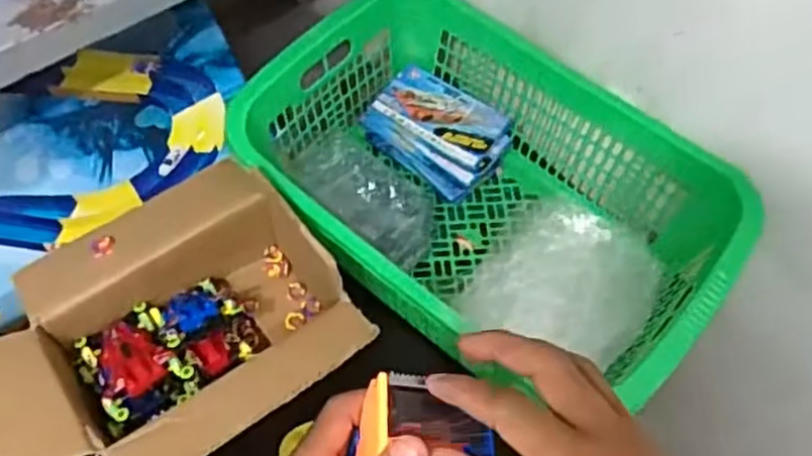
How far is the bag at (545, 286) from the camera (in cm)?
91.4
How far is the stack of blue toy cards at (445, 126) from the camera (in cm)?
100.4
